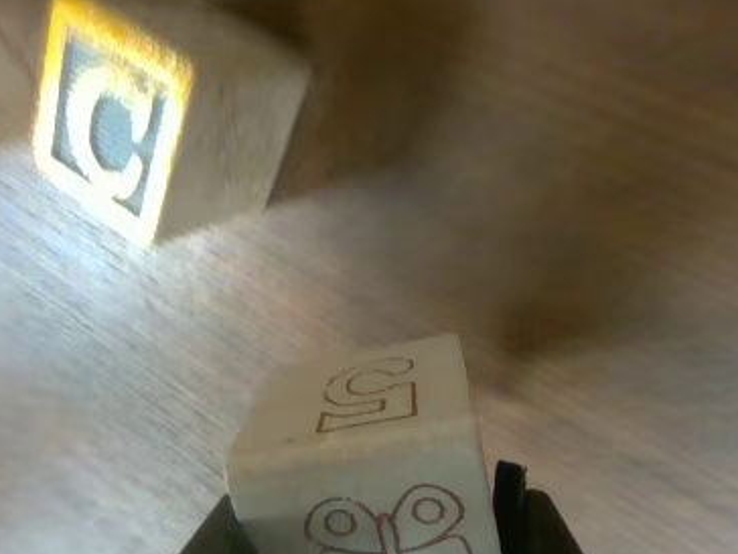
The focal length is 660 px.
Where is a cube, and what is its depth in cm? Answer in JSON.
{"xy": [355, 459], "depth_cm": 6.9}
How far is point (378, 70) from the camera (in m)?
0.106
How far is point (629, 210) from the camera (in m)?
0.094
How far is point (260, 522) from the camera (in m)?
0.072
